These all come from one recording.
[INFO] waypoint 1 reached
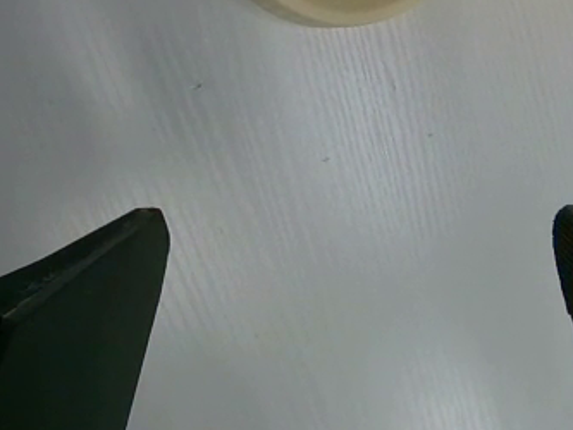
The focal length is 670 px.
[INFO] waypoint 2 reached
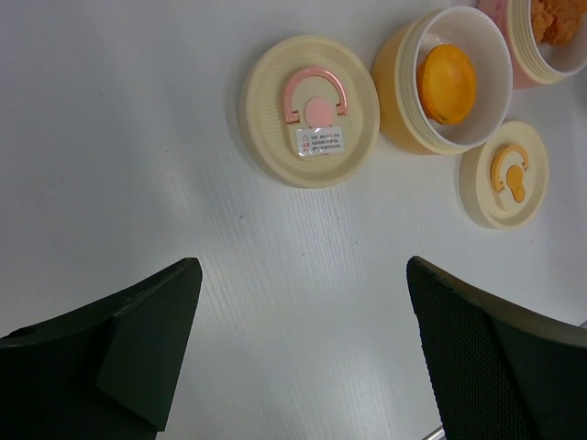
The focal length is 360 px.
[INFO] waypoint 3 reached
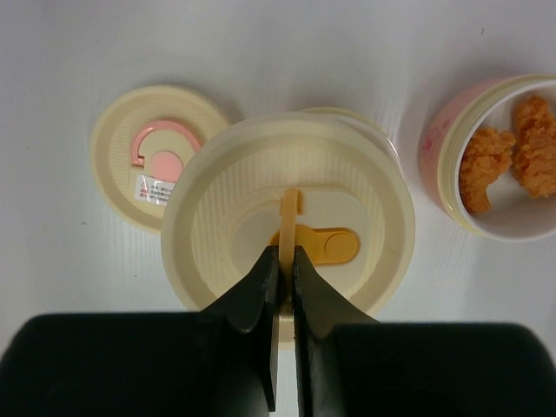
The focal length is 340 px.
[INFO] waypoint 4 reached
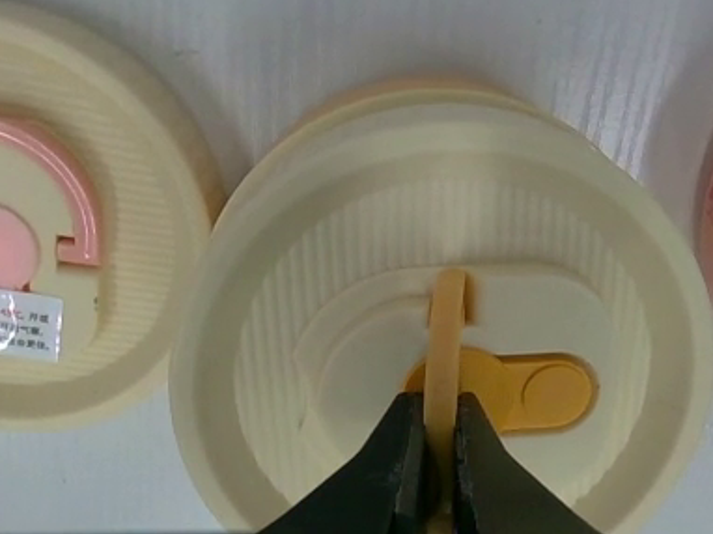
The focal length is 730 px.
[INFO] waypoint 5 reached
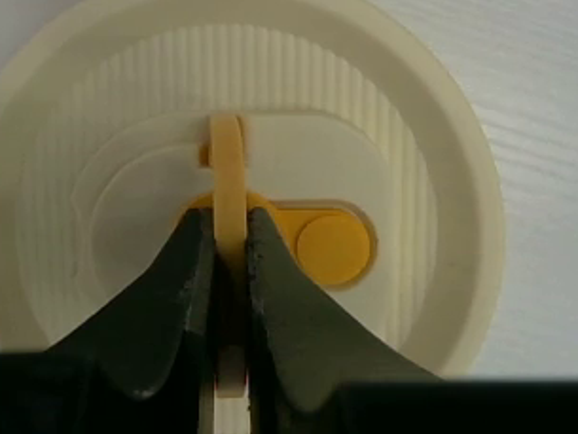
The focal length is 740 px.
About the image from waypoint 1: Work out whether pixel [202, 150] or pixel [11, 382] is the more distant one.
It's pixel [202, 150].

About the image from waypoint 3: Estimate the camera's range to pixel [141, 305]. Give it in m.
0.315 meters.

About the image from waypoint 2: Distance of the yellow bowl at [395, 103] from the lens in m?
0.280 meters or so.

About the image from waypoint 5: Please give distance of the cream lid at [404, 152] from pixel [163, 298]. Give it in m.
Just about 0.070 meters.

